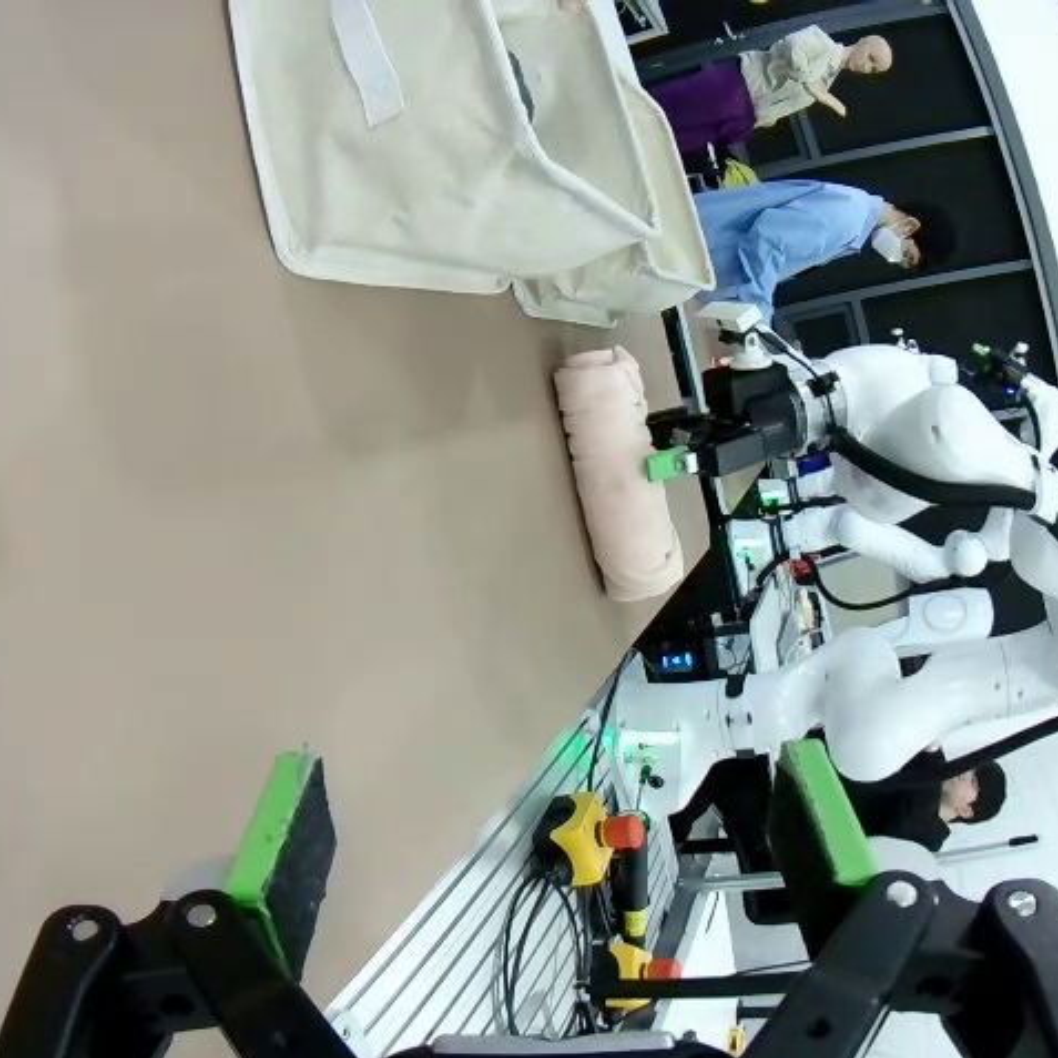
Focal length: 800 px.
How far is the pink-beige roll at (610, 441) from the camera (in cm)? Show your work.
True span: about 21.5 cm
Opposite edges: (589, 350), (647, 599)
Apparent span = sqrt((647 - 589)^2 + (599 - 350)^2) = 256 px
Depth = focal length * true span / apparent span = 800 * 21.5 / 256 = 67.2 cm
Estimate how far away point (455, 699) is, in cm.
45.0
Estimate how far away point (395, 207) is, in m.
0.347
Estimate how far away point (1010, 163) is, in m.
3.330
